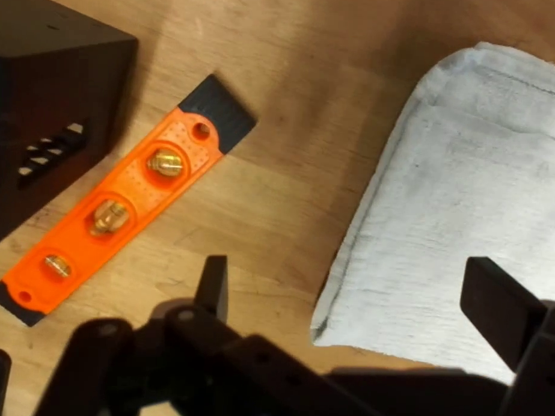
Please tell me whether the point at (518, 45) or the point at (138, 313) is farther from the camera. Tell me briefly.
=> That would be the point at (138, 313).
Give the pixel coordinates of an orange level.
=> (117, 210)
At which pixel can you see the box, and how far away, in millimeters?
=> (74, 94), 191 mm
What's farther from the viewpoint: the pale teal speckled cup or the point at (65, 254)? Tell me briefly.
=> I can't tell, because I don't see any pale teal speckled cup.
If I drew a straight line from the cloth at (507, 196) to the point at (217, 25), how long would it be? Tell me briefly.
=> I'd say 205 mm.
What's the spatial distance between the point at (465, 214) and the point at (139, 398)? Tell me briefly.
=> The distance is about 238 mm.
